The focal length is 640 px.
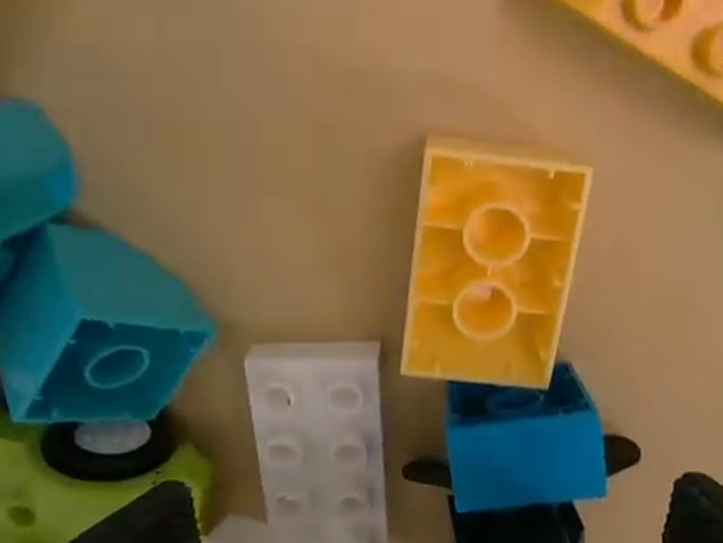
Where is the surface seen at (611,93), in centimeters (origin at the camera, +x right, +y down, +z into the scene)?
(5.5, -3.9, 13.4)

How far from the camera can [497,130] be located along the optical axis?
140 millimetres

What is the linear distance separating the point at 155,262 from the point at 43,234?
24mm

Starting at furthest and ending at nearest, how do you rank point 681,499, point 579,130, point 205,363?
point 205,363 → point 579,130 → point 681,499

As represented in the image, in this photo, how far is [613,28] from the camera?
0.363 ft

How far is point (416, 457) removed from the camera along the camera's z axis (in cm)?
17.3

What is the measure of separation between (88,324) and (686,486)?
0.395 feet

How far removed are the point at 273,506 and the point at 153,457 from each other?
3.4 cm

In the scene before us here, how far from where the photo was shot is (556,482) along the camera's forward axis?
0.130 metres

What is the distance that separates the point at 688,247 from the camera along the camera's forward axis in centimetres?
14.4

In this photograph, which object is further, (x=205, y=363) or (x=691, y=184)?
(x=205, y=363)

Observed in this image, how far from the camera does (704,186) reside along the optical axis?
13.8cm

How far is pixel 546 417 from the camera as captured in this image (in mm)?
129

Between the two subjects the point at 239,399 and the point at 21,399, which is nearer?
the point at 21,399

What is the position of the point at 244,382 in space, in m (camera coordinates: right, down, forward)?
(-0.030, 0.029, 0.170)

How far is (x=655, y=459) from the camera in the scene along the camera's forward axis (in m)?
0.166

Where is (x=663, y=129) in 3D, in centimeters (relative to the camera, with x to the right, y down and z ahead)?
(6.7, -3.2, 13.5)

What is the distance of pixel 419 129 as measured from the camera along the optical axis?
0.142m

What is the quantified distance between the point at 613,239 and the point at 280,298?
8.2 cm

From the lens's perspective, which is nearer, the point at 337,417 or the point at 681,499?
the point at 681,499

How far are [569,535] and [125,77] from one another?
0.459 ft

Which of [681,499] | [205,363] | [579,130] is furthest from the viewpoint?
[205,363]

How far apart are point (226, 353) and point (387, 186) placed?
6.1 centimetres
